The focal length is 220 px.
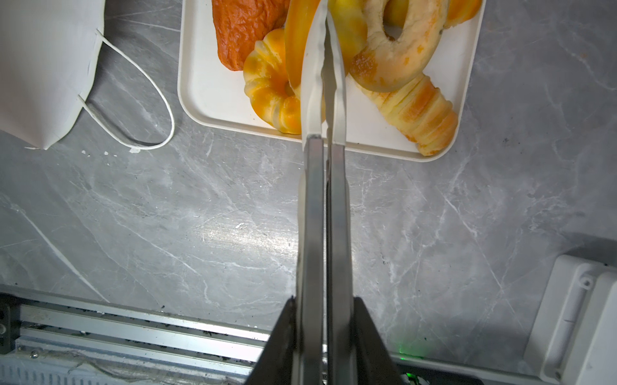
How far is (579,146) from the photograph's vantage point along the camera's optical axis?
247 mm

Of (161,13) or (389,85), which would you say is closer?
(389,85)

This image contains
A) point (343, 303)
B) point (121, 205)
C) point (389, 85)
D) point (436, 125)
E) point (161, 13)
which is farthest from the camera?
point (121, 205)

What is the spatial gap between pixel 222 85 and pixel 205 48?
0.041 metres

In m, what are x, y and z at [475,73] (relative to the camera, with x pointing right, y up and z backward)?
(0.169, 0.118, -0.241)

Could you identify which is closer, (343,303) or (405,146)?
(343,303)

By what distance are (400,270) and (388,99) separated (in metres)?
0.189

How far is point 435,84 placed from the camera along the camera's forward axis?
0.240m

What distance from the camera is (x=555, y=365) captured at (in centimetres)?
24.8

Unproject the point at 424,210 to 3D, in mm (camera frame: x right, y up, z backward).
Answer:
(120, -27, -259)

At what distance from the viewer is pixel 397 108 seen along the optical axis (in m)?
0.219

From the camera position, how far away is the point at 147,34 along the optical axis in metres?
0.242

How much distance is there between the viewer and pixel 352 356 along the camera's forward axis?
0.065 meters

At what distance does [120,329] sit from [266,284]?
202 mm

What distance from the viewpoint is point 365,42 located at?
0.171m

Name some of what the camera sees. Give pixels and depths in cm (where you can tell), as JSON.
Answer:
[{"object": "cord handle", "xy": [143, 87]}, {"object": "ridged roll", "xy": [420, 113], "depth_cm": 21.4}, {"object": "twisted ring bun", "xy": [267, 90]}, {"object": "ring donut", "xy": [414, 40]}, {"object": "brown pastry", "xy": [243, 29], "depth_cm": 20.5}, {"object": "white tray", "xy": [214, 96], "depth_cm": 24.5}]

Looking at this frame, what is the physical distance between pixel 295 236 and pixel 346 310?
0.640ft

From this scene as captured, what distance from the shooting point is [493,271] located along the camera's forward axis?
0.266 metres
